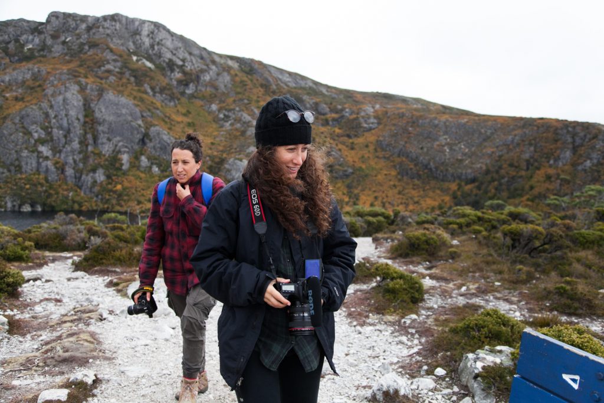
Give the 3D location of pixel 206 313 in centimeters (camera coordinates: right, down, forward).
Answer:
(-81, 94, 308)

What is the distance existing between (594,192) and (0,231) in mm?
36463

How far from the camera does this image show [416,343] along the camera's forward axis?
5.16 metres

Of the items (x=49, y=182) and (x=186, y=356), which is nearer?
(x=186, y=356)

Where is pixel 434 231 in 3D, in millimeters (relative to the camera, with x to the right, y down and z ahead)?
(5088, 1156, 14047)

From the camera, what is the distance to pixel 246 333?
166 centimetres

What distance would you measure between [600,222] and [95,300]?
54.6 feet

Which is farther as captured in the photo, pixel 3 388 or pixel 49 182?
pixel 49 182

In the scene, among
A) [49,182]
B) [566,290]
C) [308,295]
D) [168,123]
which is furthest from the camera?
[168,123]

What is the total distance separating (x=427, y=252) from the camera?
11.1m

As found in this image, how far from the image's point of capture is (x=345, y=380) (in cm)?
425

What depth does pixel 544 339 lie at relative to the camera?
169cm

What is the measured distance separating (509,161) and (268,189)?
68071mm

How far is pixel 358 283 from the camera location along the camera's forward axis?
838 centimetres

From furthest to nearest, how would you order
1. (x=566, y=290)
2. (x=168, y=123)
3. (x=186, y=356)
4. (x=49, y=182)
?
1. (x=168, y=123)
2. (x=49, y=182)
3. (x=566, y=290)
4. (x=186, y=356)

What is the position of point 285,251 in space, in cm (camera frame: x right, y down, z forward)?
(-8, 25, 182)

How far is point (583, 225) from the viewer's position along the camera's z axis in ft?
47.8

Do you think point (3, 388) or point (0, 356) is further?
point (0, 356)

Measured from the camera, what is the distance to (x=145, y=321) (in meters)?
5.80

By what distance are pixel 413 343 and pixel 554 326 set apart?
1750 millimetres

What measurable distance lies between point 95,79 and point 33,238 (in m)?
76.7

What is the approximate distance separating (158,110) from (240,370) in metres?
86.3

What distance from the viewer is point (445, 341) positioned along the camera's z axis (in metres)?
4.76
